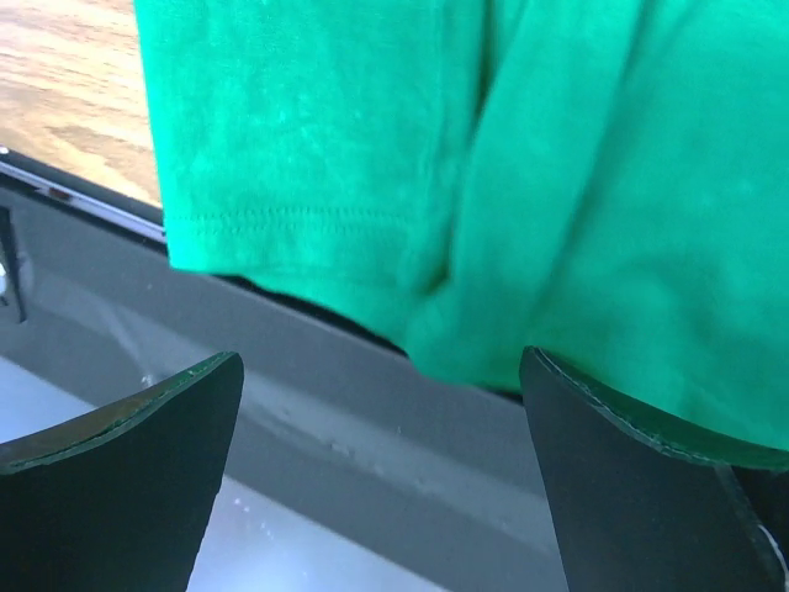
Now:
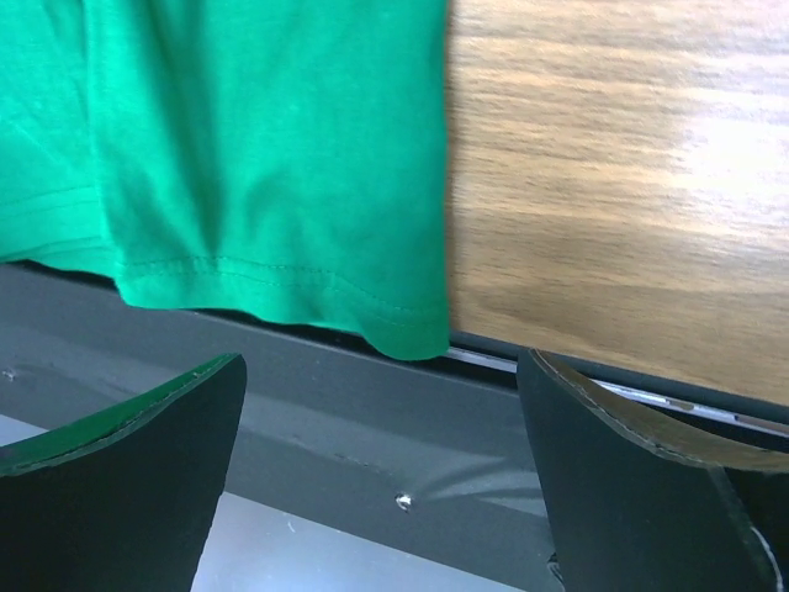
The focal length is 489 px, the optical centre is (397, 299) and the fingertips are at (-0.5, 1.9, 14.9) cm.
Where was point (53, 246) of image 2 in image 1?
[287, 266]
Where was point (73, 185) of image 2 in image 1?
[349, 207]
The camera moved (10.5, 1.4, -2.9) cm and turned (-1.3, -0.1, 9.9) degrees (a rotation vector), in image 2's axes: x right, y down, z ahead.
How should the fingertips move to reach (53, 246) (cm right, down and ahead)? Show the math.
Same point in image 1: (287, 266)
Lens distortion: small
Without the rotation = (287, 266) rotated by (1.3, 0.1, -9.9) degrees = (283, 274)
Parallax in x = 283 - 53 = 230 px
Pixels from centre = 283 - 397 = -114 px
Depth = (focal length × move right - pixels from centre × move ahead) / parallax = (489 × 10.5 - (-114) × (-2.9)) / 230 = (5134.5 - 330.6) / 230 = 4803.9 / 230 = 20.9 cm
Right of the camera ≈ -14.9 cm
Down from the camera ≈ -2.3 cm
From the fingertips = (right, down, depth) - fingertips = (-14.9, -2.3, 20.9) - (-0.5, 1.9, 14.9) = (-14.4, -4.2, 6.0) cm
Between the fingers? no
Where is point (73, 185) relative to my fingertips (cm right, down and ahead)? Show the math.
Same point in image 1: (349, 207)
Lens distortion: small
Without the rotation = (349, 207) rotated by (1.3, 0.1, -9.9) degrees = (334, 205)
Parallax in x = 334 - 73 = 261 px
Pixels from centre = 334 - 397 = -63 px
Depth = (focal length × move right - pixels from centre × move ahead) / parallax = (489 × 10.5 - (-63) × (-2.9)) / 261 = (5134.5 - 182.7) / 261 = 4951.8 / 261 = 19.0 cm
Right of the camera ≈ -12.8 cm
Down from the camera ≈ -4.5 cm
From the fingertips = (right, down, depth) - fingertips = (-12.8, -4.5, 19.0) - (-0.5, 1.9, 14.9) = (-12.3, -6.4, 4.1) cm
Between the fingers? no
